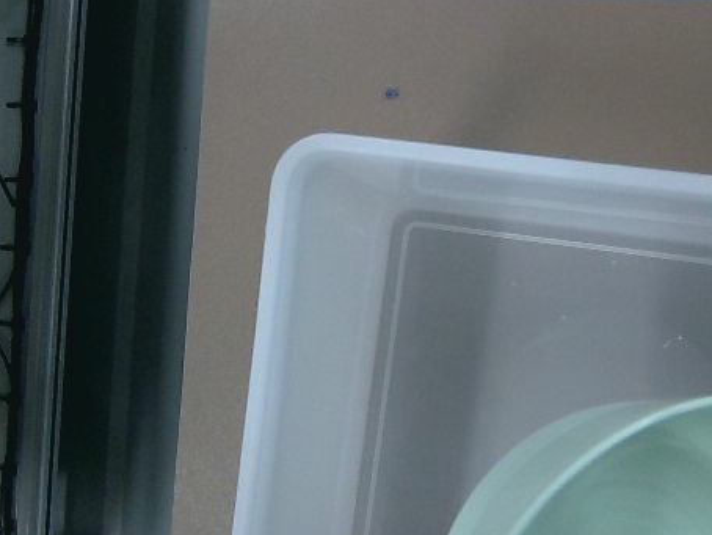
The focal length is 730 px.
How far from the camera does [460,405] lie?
0.278 metres

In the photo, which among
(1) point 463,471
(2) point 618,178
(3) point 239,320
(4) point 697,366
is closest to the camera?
(2) point 618,178

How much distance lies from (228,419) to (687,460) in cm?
17.7

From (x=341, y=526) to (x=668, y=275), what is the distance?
0.158 metres

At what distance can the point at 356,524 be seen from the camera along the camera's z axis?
0.289 m

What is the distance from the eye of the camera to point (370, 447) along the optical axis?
286mm

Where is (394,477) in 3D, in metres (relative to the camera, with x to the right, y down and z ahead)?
(0.015, 0.082, 0.284)

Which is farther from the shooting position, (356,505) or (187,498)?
(187,498)

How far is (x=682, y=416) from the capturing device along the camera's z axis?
0.209 meters

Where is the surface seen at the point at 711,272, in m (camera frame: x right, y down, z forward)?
(0.126, 0.002, 0.254)

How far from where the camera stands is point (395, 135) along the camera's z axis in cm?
28.5

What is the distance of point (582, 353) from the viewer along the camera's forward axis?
266 millimetres

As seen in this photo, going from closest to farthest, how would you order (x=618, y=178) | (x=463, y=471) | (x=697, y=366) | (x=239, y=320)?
(x=618, y=178) → (x=697, y=366) → (x=463, y=471) → (x=239, y=320)

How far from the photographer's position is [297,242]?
0.645 ft

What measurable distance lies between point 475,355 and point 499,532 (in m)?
0.113

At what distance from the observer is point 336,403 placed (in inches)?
11.05

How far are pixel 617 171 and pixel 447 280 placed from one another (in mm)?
118

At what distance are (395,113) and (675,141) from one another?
104 mm

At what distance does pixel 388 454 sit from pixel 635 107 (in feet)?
0.527

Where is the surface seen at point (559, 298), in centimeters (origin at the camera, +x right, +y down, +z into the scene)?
(7.5, 1.2, 26.8)

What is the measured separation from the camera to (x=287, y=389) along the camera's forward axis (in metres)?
0.205

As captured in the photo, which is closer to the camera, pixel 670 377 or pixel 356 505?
pixel 670 377

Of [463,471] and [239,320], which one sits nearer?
[463,471]
